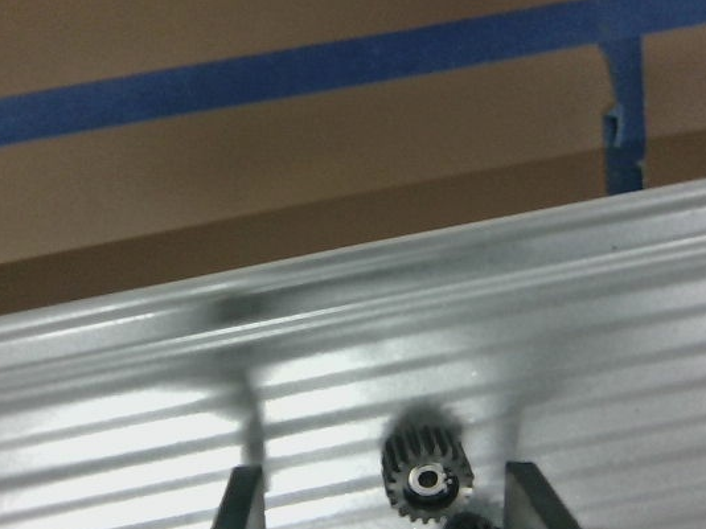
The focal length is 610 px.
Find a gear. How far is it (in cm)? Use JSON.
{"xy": [427, 472], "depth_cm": 15.2}
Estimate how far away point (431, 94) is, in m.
0.137
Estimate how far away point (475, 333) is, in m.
0.150
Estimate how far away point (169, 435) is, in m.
0.152
